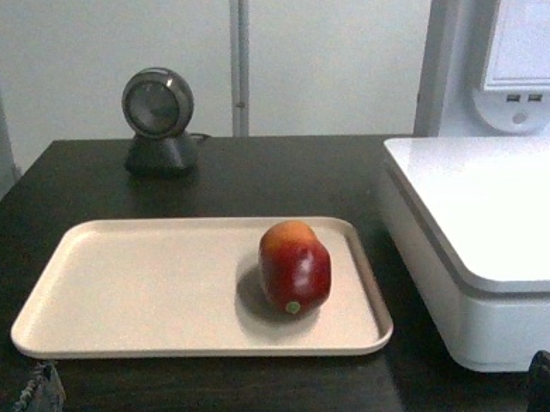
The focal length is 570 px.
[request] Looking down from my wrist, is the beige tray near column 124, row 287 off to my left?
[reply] Yes
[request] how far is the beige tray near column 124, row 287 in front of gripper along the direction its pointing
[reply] 14.2 in
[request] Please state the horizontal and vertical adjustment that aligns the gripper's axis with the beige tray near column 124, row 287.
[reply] Left by 4.4 in, down by 8.5 in
